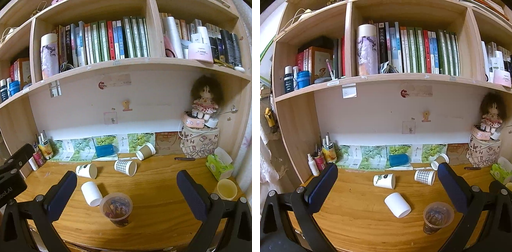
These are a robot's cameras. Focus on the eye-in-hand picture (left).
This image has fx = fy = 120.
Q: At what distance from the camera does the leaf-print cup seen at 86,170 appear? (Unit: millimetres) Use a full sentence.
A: The distance between the lens and the leaf-print cup seen at 86,170 is 488 millimetres.
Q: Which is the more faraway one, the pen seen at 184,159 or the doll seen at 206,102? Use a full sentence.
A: Of the two, the pen seen at 184,159 and the doll seen at 206,102, the farther is the pen.
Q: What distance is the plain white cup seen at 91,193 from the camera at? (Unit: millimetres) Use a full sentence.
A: The camera is separated from the plain white cup seen at 91,193 by 383 millimetres.
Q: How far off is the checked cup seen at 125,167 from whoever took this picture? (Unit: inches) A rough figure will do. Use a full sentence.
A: The distance from the camera to the checked cup seen at 125,167 is 19 inches.
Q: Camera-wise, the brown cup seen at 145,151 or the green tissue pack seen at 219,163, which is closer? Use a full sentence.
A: The brown cup seen at 145,151 and the green tissue pack seen at 219,163 differ in depth, and the closer of them is the green tissue pack.
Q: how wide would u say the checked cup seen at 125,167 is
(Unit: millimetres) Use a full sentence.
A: The physical width of the checked cup seen at 125,167 comes out to 63 millimetres.
